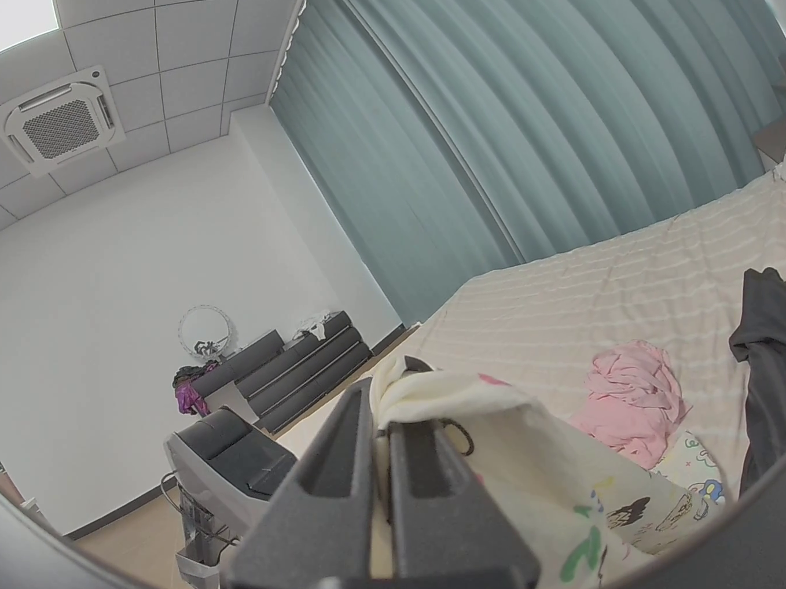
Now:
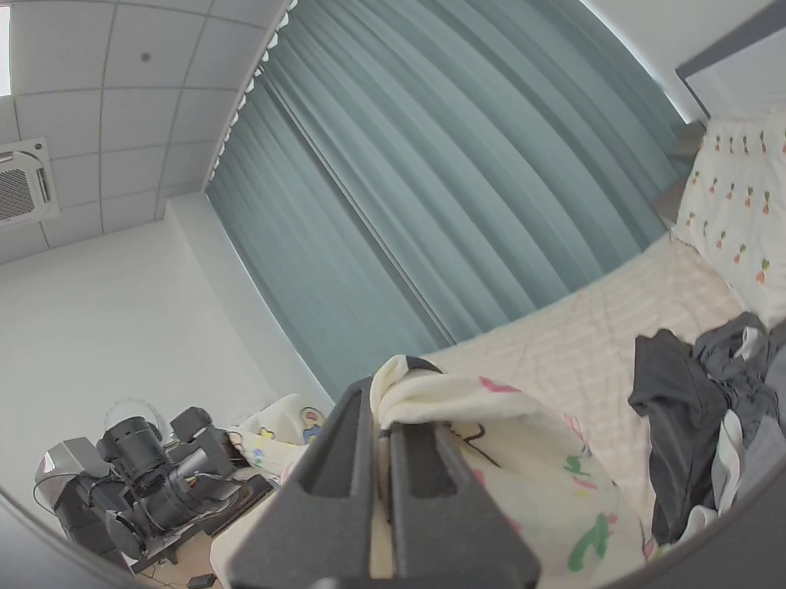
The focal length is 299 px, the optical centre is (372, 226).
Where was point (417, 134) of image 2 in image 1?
[501, 31]
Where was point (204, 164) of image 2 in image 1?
[266, 75]
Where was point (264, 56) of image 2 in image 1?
out of view
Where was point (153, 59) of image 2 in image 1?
out of view
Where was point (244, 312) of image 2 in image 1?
[312, 222]
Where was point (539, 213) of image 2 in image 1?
[634, 128]
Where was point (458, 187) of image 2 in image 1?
[545, 92]
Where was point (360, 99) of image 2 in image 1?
out of view
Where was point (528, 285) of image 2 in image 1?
[613, 208]
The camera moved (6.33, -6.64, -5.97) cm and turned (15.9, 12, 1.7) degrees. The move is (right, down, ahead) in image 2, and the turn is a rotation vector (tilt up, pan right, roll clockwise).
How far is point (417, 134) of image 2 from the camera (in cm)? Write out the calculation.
In image 1: (501, 31)
Lens distortion: too large to triangulate
Depth by eye ≈ 160.9 cm
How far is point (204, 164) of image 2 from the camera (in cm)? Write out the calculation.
In image 1: (266, 75)
Lens distortion: too large to triangulate
Depth by eye ≈ 286.8 cm
